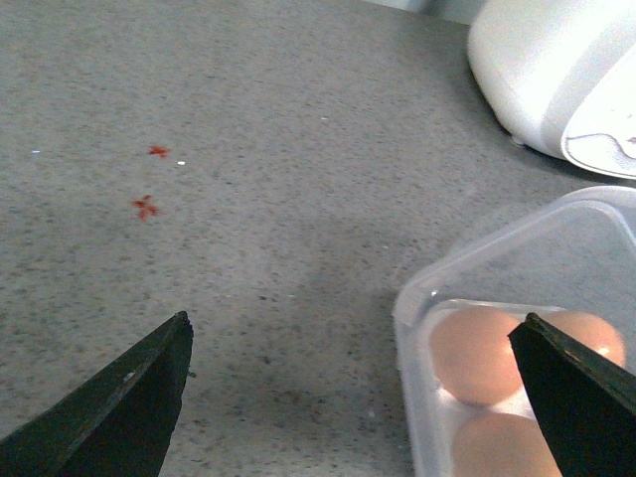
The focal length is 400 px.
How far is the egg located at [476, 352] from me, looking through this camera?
I'd estimate 15.4cm.

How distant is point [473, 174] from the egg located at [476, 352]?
Estimated: 20.5cm.

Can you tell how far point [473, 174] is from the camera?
Roughly 32.2cm from the viewpoint.

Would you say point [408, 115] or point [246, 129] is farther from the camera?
Point [408, 115] is deeper.

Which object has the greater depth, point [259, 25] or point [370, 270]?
Point [259, 25] is farther.

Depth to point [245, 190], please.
That's 25.4cm.

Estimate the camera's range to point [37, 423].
It's 6.3cm away.

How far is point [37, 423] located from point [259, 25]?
approx 40.2cm

